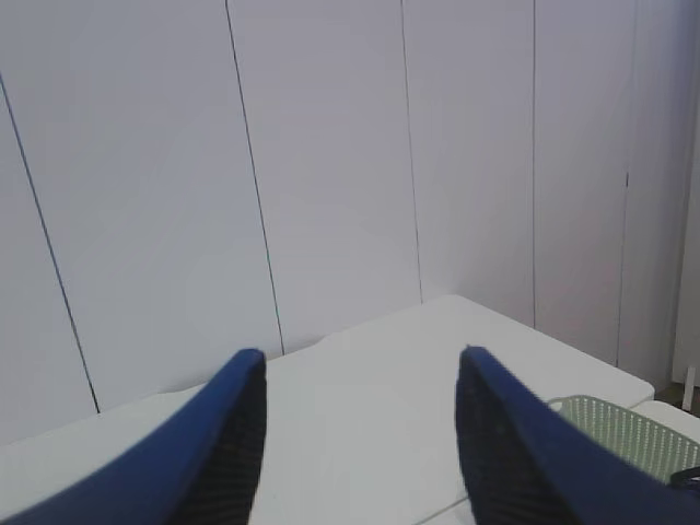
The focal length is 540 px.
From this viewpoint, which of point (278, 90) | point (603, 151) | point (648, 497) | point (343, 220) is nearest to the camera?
point (648, 497)

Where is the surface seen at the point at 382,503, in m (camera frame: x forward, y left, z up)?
(0.796, -0.046, -0.380)

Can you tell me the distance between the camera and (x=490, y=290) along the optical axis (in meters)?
1.554

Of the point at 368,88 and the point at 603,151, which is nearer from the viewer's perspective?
the point at 368,88

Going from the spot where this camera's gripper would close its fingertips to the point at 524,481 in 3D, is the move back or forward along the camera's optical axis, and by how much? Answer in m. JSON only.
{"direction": "back", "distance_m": 0.042}

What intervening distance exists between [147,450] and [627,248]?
1957 millimetres

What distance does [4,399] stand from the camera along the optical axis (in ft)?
3.346

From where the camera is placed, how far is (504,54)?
4.453 ft

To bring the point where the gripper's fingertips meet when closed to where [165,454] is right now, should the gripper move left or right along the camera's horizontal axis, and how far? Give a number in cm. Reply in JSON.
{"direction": "left", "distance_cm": 2.9}

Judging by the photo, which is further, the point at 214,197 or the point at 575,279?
the point at 575,279

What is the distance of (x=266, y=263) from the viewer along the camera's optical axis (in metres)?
1.201

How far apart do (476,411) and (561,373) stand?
106.9 cm

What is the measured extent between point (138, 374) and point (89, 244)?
29.8cm

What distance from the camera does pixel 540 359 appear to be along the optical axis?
1.126 m

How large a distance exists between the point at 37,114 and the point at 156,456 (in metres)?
1.021

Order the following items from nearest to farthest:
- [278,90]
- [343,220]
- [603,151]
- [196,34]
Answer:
[196,34] → [278,90] → [343,220] → [603,151]

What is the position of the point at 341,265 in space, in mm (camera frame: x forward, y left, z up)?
(1296, 22, -49)

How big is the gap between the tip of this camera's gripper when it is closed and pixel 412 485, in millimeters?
783

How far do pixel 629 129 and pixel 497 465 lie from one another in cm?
179.9

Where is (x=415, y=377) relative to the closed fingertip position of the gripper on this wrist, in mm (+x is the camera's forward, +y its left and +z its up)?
(985, -130, -241)

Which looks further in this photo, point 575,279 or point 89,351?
point 575,279

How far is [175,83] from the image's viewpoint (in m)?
1.017

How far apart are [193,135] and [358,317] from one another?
1.964 feet

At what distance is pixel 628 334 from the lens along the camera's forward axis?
1920 mm

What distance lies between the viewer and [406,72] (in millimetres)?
1242

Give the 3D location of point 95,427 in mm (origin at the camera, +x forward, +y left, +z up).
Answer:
(1067, 502, -358)

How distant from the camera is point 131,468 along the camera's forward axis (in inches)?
2.90
